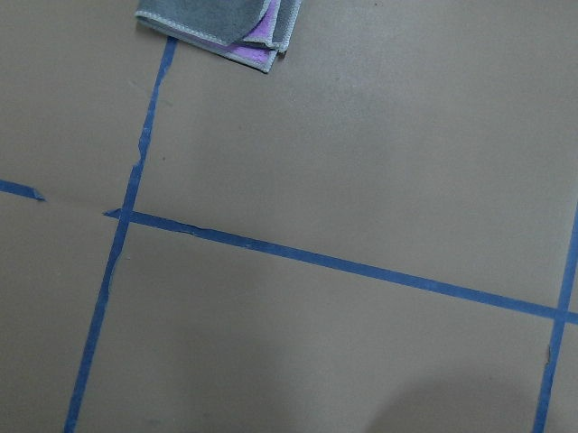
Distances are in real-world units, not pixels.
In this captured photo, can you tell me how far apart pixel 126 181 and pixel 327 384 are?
0.835 ft

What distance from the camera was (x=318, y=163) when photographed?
1.248ft

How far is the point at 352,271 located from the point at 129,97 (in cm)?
25.6

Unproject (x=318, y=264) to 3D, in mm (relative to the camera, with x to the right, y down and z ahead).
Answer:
(25, 45, 375)

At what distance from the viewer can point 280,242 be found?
37.5 cm

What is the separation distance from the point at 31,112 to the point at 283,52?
235 mm

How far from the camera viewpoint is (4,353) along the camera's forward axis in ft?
1.197

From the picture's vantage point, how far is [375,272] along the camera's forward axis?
37.5 centimetres

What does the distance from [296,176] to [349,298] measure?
0.119 m

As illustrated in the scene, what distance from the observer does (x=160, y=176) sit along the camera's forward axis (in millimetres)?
377

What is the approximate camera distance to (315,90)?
0.385 meters

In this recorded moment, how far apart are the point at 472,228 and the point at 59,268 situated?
0.372m

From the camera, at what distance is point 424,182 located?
0.381 meters

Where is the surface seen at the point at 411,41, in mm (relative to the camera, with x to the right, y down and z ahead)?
(113, -163, 389)

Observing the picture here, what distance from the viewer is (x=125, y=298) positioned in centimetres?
37.0

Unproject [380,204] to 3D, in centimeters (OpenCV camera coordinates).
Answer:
(8.2, -1.0, 37.9)

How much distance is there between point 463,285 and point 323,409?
16.6 centimetres

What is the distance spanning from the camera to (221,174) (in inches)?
14.89
